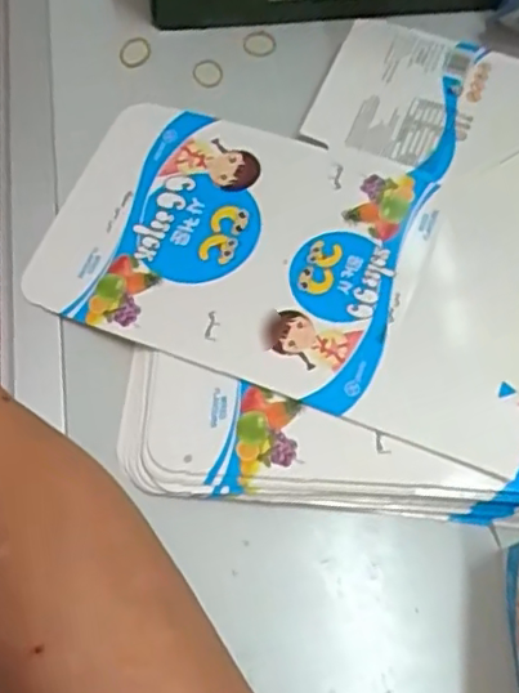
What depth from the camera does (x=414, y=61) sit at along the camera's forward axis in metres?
0.425

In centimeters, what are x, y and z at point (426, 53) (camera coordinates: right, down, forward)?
(9.5, -16.7, 42.8)

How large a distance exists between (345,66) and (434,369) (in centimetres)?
19.0

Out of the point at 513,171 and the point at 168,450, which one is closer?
the point at 168,450

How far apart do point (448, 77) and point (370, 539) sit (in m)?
0.256

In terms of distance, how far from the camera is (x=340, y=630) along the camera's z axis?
0.329 meters

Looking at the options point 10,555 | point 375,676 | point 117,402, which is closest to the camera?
point 10,555

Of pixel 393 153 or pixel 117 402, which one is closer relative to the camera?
pixel 117 402

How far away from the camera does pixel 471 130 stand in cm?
40.3

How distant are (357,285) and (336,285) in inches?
0.40

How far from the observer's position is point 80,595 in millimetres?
262

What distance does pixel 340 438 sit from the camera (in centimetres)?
33.8

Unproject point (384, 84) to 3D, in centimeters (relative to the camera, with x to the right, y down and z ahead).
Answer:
(6.9, -14.5, 41.5)

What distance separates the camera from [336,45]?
1.459 feet

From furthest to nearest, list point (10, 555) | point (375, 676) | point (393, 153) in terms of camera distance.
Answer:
point (393, 153)
point (375, 676)
point (10, 555)

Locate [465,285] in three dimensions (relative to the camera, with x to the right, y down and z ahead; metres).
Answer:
(0.101, -0.030, 0.367)

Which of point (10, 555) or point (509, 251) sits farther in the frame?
point (509, 251)

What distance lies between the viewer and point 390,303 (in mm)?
362

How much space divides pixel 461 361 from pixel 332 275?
0.243 feet

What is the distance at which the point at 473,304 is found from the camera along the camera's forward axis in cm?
36.4

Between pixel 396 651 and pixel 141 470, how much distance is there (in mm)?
139

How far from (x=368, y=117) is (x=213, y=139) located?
85mm

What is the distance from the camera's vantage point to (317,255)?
1.222ft
